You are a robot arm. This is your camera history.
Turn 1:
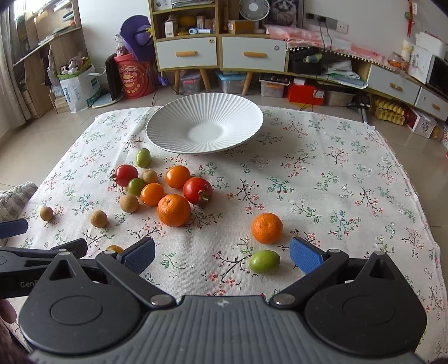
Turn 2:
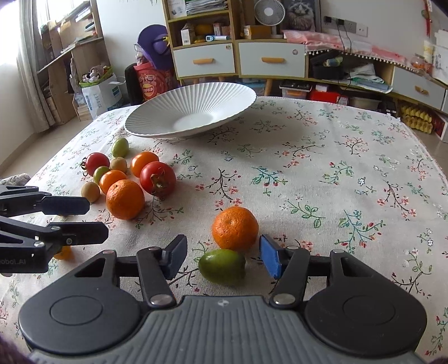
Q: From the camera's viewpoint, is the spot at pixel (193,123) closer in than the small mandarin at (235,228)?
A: No.
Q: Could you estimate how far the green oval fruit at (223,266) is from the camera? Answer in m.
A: 0.135 meters.
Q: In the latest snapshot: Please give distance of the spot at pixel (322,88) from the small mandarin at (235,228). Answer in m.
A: 1.167 meters.
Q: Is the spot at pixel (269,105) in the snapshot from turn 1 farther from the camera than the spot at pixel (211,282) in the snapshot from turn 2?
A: Yes.
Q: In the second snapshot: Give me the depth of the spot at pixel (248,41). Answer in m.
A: 0.884 meters.
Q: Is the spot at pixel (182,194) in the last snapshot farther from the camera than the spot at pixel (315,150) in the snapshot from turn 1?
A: No.
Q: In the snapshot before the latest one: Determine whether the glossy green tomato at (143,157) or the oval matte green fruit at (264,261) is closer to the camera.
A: The oval matte green fruit.
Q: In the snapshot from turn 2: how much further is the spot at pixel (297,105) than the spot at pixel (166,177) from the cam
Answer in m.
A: 0.149 meters.
